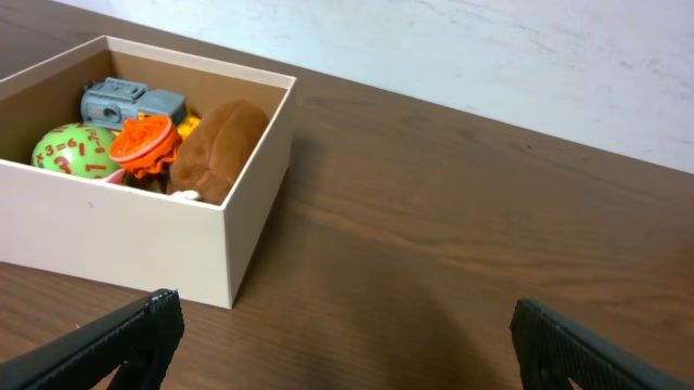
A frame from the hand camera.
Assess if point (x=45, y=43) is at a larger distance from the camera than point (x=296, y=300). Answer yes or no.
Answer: Yes.
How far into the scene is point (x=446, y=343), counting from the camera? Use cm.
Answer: 26.0
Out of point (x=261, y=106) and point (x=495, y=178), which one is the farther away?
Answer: point (x=495, y=178)
